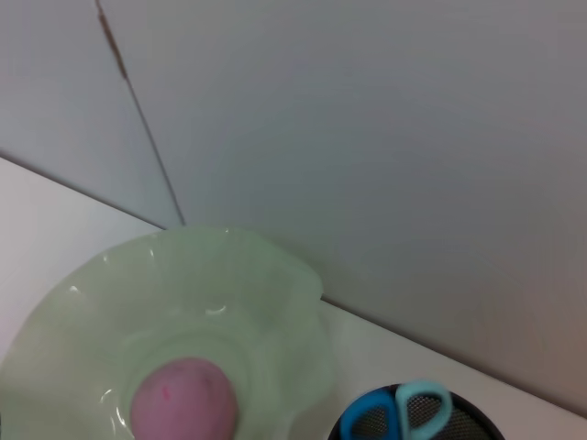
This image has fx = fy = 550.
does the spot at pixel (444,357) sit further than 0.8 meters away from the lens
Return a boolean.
False

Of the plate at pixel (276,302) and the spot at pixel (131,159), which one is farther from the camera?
Of the spot at pixel (131,159) and the plate at pixel (276,302), the camera is farther from the spot at pixel (131,159).

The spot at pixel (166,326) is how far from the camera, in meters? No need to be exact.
From where the picture was taken, the spot at pixel (166,326) is about 0.42 meters away.

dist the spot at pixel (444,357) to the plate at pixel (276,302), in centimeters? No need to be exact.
Between the spot at pixel (444,357) and the plate at pixel (276,302), the distance is 12 centimeters.

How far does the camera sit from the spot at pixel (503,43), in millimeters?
From the lens, the spot at pixel (503,43) is about 216 millimeters away.

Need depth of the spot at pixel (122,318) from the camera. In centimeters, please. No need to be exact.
From the viewpoint of this photo, the spot at pixel (122,318) is 42 centimeters away.

